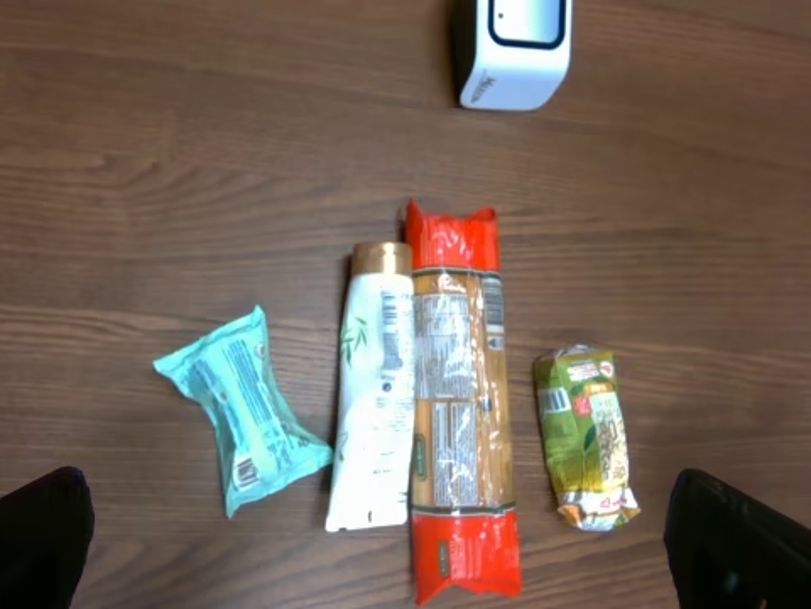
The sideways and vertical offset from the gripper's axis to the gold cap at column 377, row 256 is 0.5 cm right and 7.7 cm down.
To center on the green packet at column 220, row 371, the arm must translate left.
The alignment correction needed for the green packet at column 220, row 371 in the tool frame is 10.5 cm left and 13.8 cm down.
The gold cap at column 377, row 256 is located 32.9 cm from the end effector's fingertips.
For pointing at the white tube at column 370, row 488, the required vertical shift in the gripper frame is down.
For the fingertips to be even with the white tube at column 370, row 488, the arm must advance 22.6 cm.
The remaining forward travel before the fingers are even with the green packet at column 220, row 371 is 25.4 cm.
